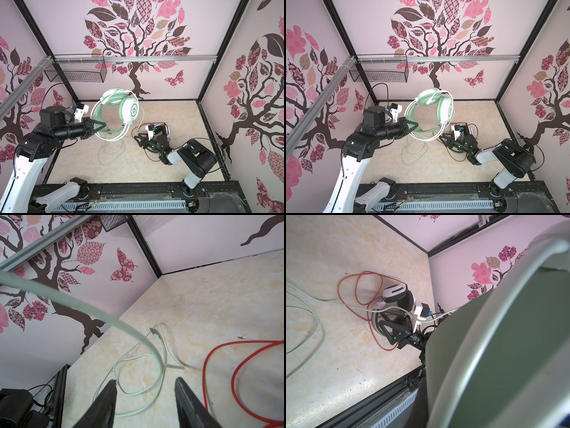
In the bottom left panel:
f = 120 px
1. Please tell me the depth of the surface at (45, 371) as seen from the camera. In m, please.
0.610 metres.
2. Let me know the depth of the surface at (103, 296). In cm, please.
The camera is 66.7 centimetres from the surface at (103, 296).
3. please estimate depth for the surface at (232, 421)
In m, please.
I'd estimate 0.156 metres.
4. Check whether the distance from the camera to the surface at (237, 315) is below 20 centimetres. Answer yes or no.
No
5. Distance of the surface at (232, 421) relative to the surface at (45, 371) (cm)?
Best guess: 75.2 centimetres.
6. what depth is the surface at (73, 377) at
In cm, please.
49.2 centimetres from the camera.
